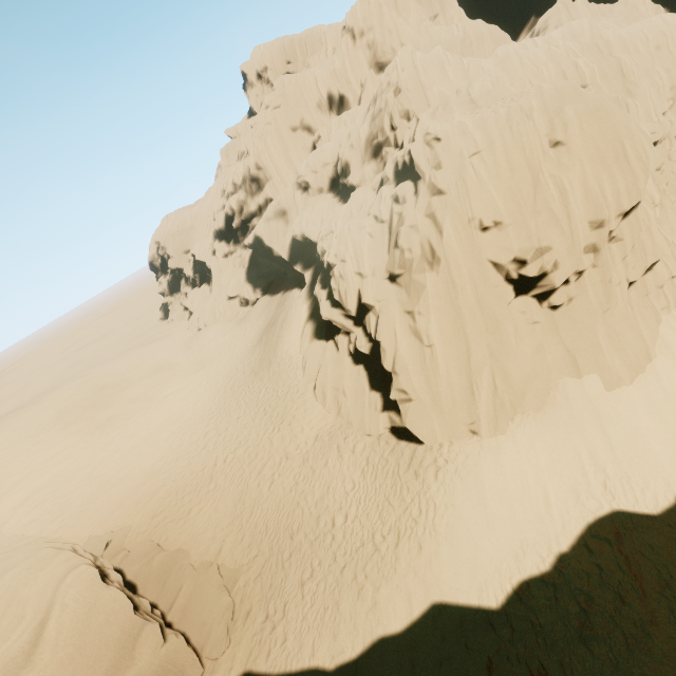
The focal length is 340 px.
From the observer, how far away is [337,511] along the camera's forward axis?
12.3 meters

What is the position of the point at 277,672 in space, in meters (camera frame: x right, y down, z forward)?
(-1.71, 9.41, 9.52)

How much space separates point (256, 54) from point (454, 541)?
60.1 metres

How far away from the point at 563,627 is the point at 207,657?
33.4 ft

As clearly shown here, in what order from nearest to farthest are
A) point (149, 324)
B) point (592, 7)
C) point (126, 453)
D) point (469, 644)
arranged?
point (469, 644)
point (126, 453)
point (592, 7)
point (149, 324)

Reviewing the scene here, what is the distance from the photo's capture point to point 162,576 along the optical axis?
42.2 feet

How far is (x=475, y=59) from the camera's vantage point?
24.6 meters

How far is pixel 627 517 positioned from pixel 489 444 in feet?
12.4

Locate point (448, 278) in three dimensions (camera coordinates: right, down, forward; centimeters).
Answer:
(431, -233, 1319)

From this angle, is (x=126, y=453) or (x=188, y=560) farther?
(x=126, y=453)

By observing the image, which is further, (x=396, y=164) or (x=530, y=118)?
(x=396, y=164)

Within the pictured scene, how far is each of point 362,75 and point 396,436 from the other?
132 ft

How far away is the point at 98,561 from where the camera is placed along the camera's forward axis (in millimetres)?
11469

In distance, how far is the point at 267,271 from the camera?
1540 inches

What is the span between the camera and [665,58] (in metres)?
26.3

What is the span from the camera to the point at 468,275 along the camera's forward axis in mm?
13414

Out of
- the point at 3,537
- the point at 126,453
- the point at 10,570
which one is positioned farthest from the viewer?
the point at 126,453

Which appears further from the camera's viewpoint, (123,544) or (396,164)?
(396,164)

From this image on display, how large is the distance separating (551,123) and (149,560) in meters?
23.2

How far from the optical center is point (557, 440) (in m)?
11.1

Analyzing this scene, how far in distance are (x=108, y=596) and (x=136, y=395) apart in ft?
66.4

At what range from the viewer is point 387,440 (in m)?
13.4

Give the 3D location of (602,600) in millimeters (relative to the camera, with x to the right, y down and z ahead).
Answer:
(6226, 6176, 7953)
